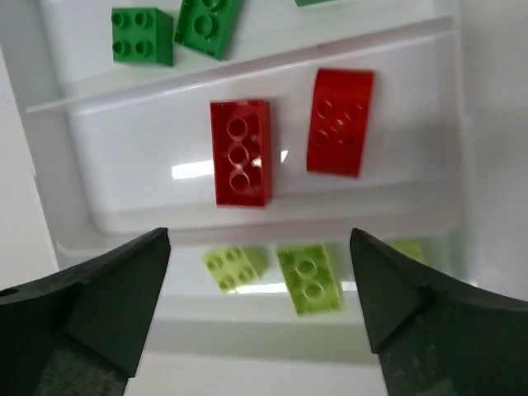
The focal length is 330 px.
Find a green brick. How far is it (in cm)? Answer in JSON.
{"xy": [142, 30], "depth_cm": 19.6}
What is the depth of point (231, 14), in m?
0.191
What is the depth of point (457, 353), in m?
0.065
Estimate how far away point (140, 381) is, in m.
0.289
